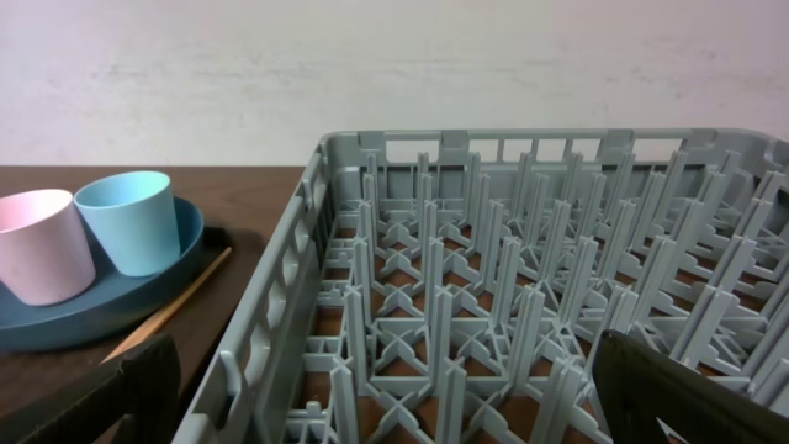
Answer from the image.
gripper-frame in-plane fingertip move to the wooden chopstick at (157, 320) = 19.5cm left; 14.1cm down
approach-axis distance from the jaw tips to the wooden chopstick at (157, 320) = 19.3cm
